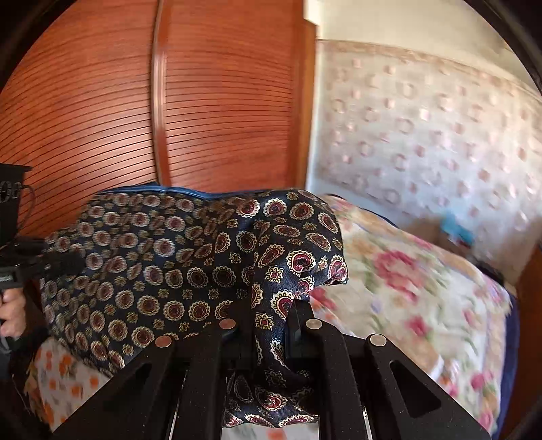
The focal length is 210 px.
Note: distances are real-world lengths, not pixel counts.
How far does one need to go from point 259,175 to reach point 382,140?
112.3 cm

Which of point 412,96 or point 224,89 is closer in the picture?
point 224,89

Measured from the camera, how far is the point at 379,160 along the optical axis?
4.989ft

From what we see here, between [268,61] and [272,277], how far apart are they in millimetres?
1065

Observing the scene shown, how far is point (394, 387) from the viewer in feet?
0.125

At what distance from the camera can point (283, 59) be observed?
2.668 feet

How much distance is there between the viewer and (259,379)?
0.061m

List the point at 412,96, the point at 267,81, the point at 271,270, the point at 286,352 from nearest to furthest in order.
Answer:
1. the point at 286,352
2. the point at 271,270
3. the point at 267,81
4. the point at 412,96

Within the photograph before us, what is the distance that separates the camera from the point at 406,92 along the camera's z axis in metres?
1.111

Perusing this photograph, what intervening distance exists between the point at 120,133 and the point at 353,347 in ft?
2.620

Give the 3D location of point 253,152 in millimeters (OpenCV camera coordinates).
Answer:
(-84, -371, 976)

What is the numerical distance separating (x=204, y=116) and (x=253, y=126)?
10.46 inches

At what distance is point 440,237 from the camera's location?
1.214 m

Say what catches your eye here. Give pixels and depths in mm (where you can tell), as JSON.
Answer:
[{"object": "floral quilt", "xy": [407, 288]}, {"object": "wooden slatted wardrobe", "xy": [136, 102], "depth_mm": 509}]

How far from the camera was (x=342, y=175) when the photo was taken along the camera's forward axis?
5.967ft

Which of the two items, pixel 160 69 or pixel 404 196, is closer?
pixel 160 69

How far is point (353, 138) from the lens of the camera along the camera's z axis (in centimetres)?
160.1

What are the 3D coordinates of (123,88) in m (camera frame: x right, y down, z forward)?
(-0.497, -0.472, 0.451)
